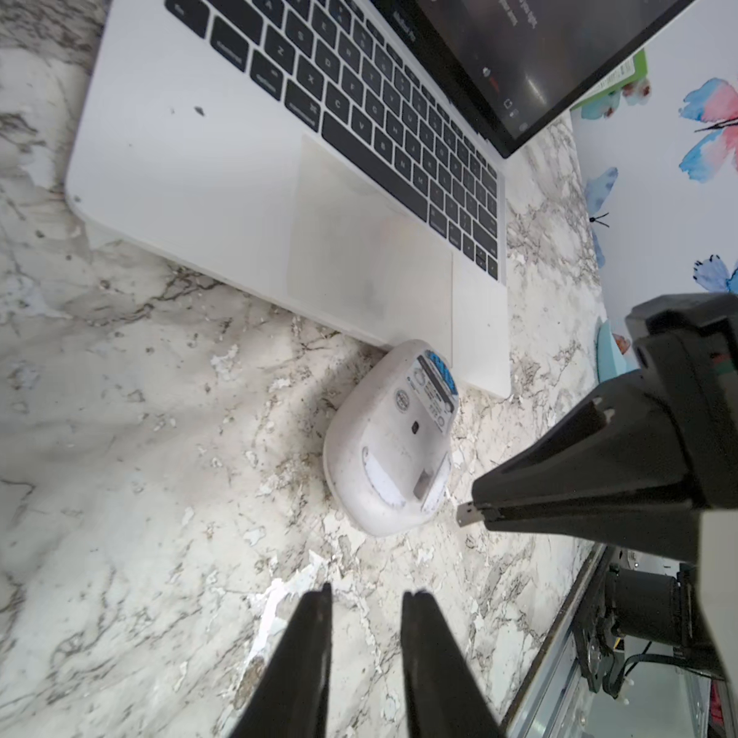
Of the white mouse and the trackpad, the object with the smaller distance to the gripper's fingertips is the white mouse.
With respect to the laptop, the fingertips show up on the right side of the frame.
the on-screen vertical direction for getting the laptop to the trackpad is down
